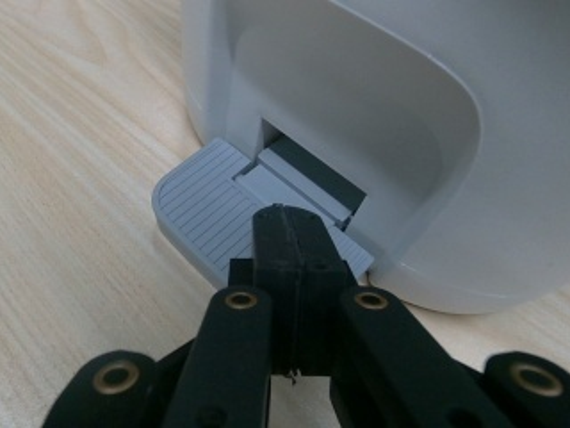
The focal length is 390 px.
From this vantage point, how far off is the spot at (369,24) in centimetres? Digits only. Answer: 7.1
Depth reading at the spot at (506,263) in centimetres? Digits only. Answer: 9.7
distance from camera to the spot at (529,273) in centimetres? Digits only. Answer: 10.0
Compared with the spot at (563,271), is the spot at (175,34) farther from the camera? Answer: yep
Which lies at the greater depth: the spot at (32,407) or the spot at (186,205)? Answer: spot at (186,205)
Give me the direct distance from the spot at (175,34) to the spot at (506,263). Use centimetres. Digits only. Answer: 18.6
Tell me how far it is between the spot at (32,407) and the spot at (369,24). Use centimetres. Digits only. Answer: 11.3
